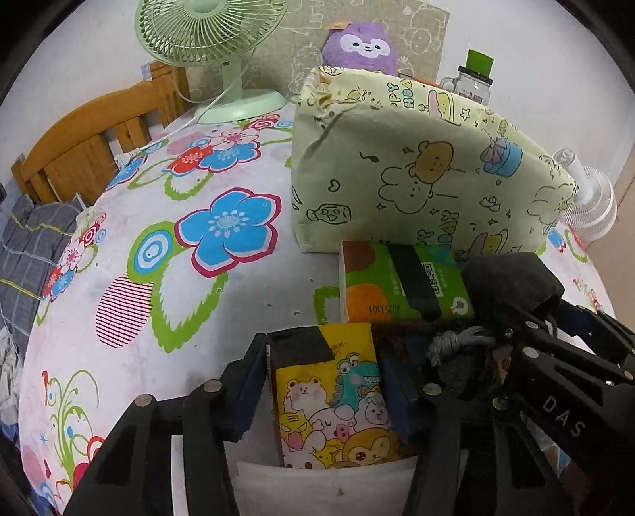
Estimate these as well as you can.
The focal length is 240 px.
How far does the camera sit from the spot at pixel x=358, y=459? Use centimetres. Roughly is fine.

Approximately 7 centimetres.

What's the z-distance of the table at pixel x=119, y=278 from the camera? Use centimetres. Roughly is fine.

Approximately 14 centimetres.

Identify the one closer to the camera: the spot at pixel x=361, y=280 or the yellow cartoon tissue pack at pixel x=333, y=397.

The yellow cartoon tissue pack at pixel x=333, y=397.

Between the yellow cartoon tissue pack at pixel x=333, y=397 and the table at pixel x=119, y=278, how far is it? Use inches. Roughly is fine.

Approximately 7 inches.

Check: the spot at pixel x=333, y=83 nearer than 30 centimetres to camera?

Yes.

